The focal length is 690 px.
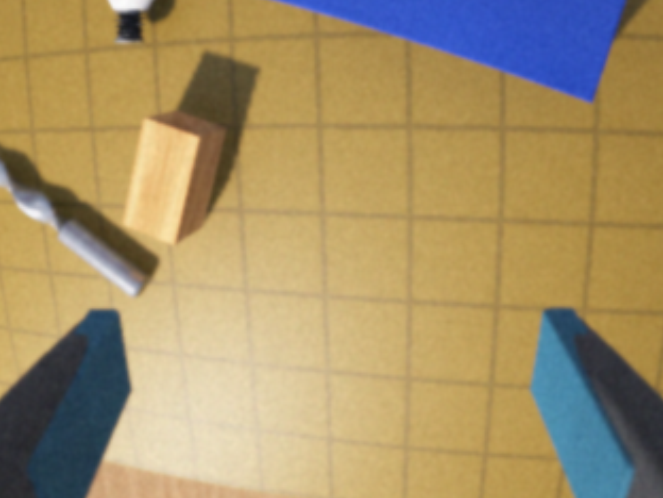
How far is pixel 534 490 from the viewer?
0.300 m

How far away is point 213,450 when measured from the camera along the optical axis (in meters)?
0.339

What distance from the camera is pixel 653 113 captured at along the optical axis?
0.786 feet

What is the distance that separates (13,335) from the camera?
13.94 inches

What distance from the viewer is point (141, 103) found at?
0.292 metres

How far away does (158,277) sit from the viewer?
316mm
